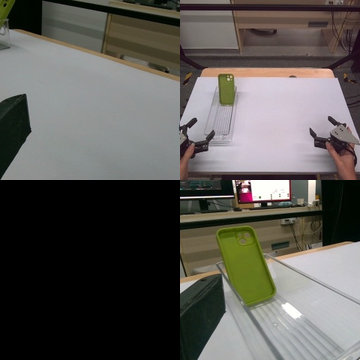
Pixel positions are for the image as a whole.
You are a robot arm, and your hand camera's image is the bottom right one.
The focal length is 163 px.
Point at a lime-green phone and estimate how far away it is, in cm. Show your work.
Location: (246, 265)
Edge pixels: (231, 227), (259, 302)
Apparent span = √((259 − 231)² + (302 − 227)²) = 80 px
Actual span ≈ 15.4 cm
Distance = focal length × actual span ÷ apparent span = 163 × 15.4 ÷ 80 = 31.4 cm
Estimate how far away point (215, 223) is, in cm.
104.8
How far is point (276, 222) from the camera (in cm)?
158.2
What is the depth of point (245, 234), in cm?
33.1
